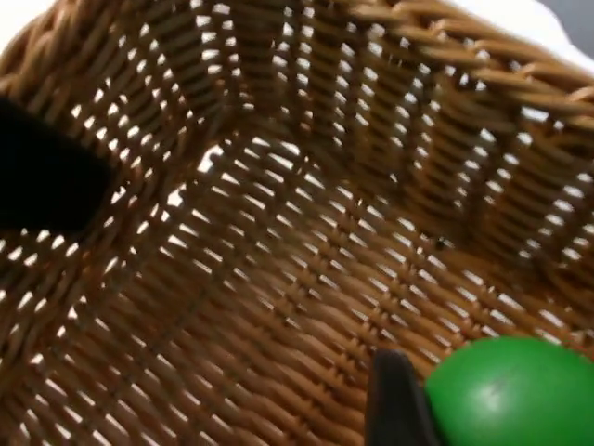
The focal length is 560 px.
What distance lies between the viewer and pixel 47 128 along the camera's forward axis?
0.14m

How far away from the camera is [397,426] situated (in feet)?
0.29

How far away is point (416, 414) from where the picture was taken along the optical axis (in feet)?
0.30

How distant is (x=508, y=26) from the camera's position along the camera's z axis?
413mm

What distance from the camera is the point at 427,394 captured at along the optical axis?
10.9 centimetres
